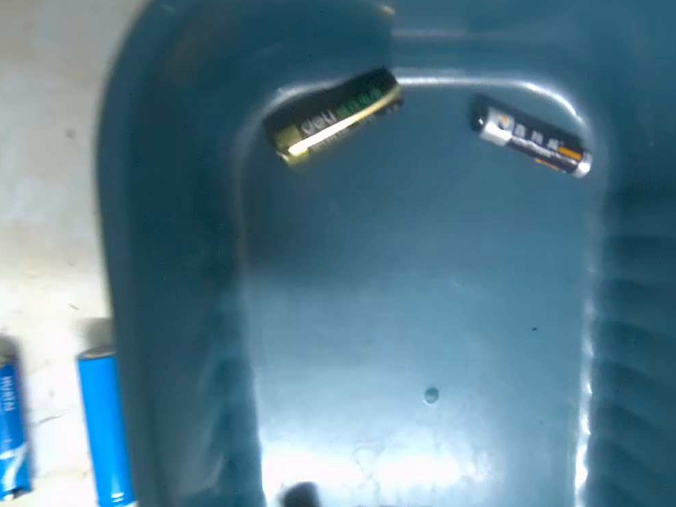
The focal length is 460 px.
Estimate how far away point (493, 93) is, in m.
0.16
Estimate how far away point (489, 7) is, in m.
0.12
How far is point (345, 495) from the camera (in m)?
0.17
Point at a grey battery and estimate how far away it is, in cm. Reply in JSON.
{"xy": [504, 128], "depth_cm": 15.5}
